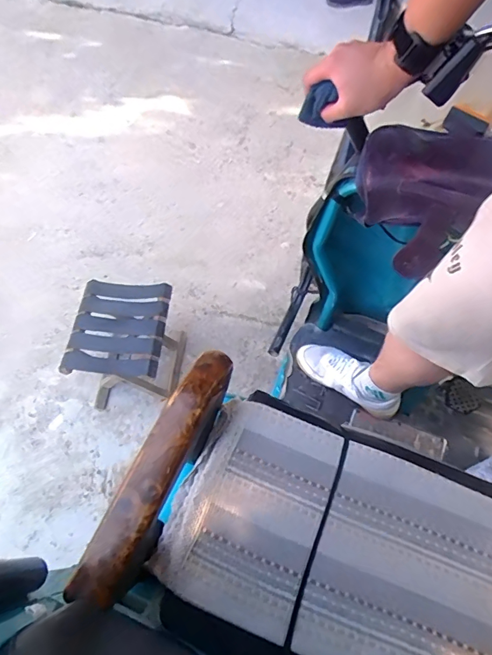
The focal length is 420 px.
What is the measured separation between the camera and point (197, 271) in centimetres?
153.6

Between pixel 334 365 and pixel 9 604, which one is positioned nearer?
pixel 9 604

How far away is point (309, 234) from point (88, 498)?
93.9cm

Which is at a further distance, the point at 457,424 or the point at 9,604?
the point at 457,424

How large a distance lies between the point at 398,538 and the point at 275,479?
7.21 inches

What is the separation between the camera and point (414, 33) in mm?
455

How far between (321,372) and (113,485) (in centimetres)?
68.0

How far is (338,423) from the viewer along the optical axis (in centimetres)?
102.3

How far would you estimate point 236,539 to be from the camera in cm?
54.5

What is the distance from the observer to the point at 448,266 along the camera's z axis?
563 mm

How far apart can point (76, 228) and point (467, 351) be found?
1.431 metres

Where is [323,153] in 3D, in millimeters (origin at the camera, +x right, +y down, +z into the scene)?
(322, -721, 1745)

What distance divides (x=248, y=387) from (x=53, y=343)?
0.660m

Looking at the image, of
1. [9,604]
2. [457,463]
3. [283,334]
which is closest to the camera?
[9,604]

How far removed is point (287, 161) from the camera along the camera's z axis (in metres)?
1.745

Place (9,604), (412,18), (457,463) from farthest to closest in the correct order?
1. (457,463)
2. (412,18)
3. (9,604)

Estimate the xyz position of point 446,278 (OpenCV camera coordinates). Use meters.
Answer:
(0.269, -0.065, 0.565)

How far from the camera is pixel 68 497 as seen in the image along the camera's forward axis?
3.862 feet

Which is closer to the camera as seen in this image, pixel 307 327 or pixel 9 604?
pixel 9 604

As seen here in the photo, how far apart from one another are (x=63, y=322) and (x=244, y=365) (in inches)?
24.92

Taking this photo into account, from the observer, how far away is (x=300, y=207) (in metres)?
1.668

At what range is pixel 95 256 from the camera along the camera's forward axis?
1.524 metres

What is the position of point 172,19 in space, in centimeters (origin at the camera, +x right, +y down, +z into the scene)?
(-37.3, -156.9, 214.0)
